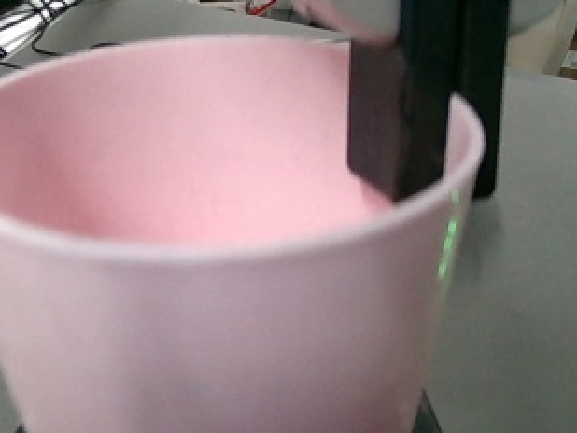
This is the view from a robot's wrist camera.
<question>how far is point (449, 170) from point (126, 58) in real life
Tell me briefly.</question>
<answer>The distance of point (126, 58) from point (449, 170) is about 6.3 cm.</answer>
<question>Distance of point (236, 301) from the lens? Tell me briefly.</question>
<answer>The distance from the camera to point (236, 301) is 8.1 cm.</answer>
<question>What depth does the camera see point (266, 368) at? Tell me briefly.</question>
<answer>The estimated depth of point (266, 368) from the camera is 8.8 cm.</answer>
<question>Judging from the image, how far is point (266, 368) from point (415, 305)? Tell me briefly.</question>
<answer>The estimated distance from point (415, 305) to point (266, 368) is 2.2 cm.</answer>
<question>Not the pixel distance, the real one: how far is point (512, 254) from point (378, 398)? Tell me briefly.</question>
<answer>The distance of point (512, 254) from point (378, 398) is about 78.8 cm.</answer>
